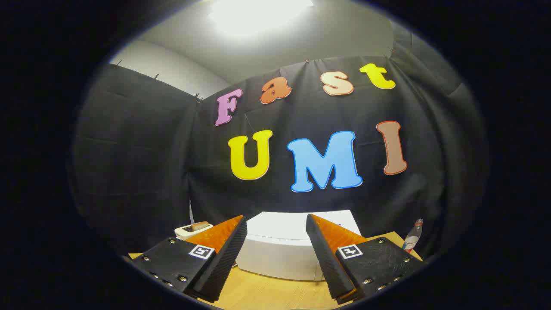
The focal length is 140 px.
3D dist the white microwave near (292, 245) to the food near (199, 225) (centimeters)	48.1
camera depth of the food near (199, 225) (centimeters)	52.0
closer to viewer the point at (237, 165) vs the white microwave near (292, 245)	white microwave near (292, 245)
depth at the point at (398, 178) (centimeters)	48.2
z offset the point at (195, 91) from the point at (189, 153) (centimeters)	46.0
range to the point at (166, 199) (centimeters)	71.1
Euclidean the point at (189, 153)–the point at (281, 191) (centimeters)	82.4
